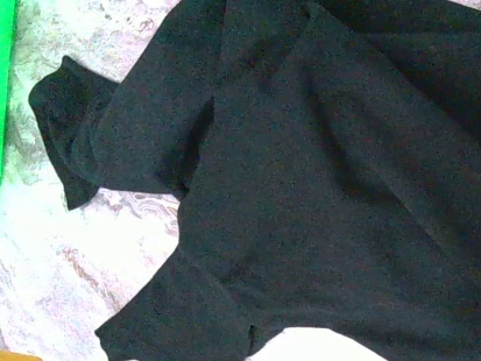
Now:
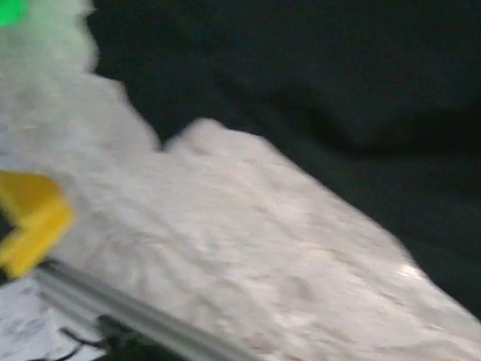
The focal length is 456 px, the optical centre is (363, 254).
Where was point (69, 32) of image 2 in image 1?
[32, 209]
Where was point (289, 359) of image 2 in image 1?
out of view
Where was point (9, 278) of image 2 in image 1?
out of view
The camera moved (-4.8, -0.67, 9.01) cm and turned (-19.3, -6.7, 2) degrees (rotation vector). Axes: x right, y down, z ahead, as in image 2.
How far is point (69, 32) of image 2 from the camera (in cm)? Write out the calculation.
In image 1: (32, 209)
Lens distortion: too large to triangulate
Estimated depth ≈ 40.5 cm
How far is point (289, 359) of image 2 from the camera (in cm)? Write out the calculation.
In image 1: out of view, so can't triangulate
Estimated depth ≈ 35.6 cm
